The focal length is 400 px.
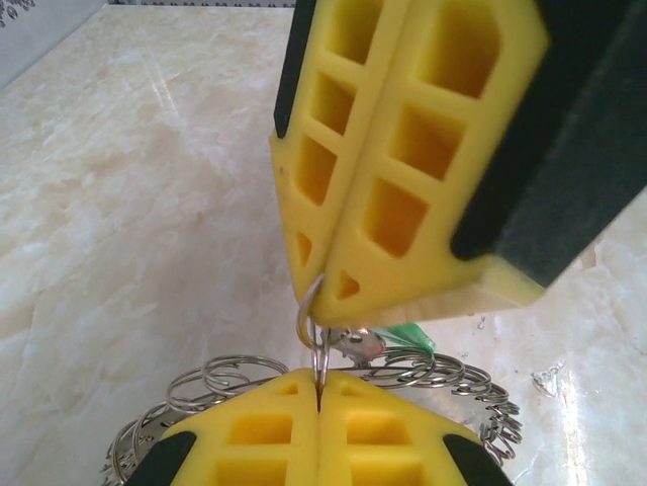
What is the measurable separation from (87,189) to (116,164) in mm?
37

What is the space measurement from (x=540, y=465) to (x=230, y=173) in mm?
302

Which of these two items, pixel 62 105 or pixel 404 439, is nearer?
pixel 404 439

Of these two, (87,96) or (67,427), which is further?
(87,96)

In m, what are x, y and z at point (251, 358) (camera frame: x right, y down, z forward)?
(-0.041, 0.070, 0.246)

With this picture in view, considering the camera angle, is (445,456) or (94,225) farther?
(94,225)

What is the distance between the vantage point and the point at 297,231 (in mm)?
75

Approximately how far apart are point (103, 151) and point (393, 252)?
0.41 metres

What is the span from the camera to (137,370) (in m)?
0.25

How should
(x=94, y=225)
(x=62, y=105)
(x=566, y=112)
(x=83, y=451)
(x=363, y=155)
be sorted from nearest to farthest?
(x=566, y=112) → (x=363, y=155) → (x=83, y=451) → (x=94, y=225) → (x=62, y=105)

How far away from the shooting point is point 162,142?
0.39m

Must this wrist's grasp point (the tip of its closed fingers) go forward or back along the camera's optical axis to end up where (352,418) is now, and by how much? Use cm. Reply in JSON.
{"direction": "back", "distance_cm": 2.3}

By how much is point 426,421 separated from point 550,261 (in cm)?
3.4

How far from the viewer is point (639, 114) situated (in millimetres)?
47

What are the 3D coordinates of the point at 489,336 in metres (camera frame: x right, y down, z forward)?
(0.106, 0.055, 0.243)

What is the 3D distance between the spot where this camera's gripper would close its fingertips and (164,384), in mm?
186

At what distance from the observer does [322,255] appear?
0.231 ft

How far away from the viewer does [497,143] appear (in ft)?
0.15

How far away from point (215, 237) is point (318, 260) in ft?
0.83

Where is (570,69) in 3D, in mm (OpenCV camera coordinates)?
(25, -17, 38)

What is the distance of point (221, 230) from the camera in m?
0.32

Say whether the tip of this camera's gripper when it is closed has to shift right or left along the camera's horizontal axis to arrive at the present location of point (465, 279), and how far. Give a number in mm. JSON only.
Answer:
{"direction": "right", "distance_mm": 18}

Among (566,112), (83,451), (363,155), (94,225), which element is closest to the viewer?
(566,112)

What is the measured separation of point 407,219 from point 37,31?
0.71 m

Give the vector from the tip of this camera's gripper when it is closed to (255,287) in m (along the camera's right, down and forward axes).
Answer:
(-0.044, -0.006, 0.187)

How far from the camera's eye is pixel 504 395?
0.714ft

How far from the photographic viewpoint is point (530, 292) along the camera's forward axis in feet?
0.22
